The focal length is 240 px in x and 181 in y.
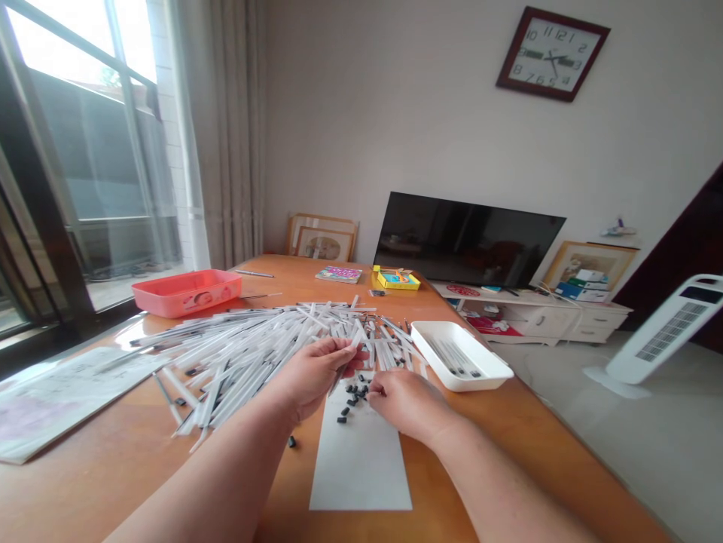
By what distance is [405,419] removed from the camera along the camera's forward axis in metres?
0.267

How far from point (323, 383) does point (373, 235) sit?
1471 mm

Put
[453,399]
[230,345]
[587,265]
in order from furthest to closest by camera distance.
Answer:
[587,265], [230,345], [453,399]

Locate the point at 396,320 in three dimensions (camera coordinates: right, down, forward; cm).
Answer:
(9.7, 18.0, 65.4)

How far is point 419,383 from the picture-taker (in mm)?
305

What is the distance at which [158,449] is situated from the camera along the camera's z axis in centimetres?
26.9

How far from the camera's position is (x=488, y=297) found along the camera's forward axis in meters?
1.759

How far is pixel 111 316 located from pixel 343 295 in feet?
3.001

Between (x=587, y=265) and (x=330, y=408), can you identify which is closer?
(x=330, y=408)

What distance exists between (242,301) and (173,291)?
17.4 centimetres

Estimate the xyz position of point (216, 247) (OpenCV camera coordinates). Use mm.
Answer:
(-685, -152, 1168)

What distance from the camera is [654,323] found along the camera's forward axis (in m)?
1.486

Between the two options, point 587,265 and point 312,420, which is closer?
point 312,420

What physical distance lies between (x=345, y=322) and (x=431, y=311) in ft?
1.072

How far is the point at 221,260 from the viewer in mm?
1220

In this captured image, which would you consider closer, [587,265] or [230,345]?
[230,345]

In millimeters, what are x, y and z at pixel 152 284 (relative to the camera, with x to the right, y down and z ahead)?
(-513, 43, 610)

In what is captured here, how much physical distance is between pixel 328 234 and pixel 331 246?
0.419 feet

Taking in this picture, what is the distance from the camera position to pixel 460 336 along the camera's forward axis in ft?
1.761

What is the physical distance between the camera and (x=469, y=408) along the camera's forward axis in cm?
36.8

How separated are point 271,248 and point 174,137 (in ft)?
2.956

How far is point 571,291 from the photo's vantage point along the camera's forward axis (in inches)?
81.82

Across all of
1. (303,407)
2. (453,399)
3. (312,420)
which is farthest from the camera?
(453,399)
